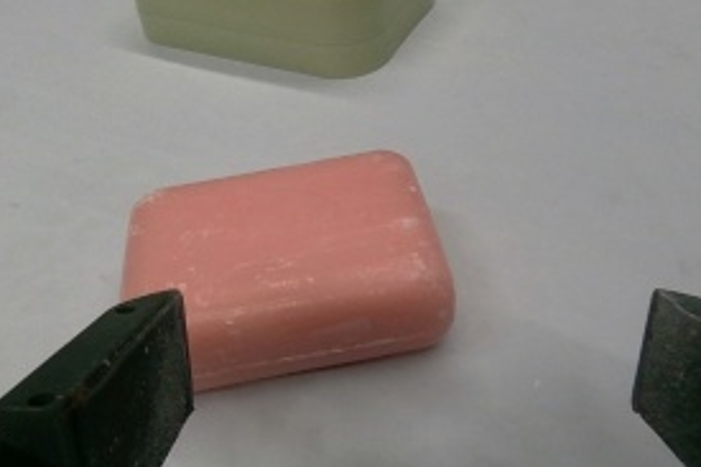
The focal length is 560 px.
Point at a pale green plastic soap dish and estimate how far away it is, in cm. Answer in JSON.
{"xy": [319, 34], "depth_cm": 21.1}
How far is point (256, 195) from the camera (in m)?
0.14
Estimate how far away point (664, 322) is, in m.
0.09
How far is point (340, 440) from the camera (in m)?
0.13
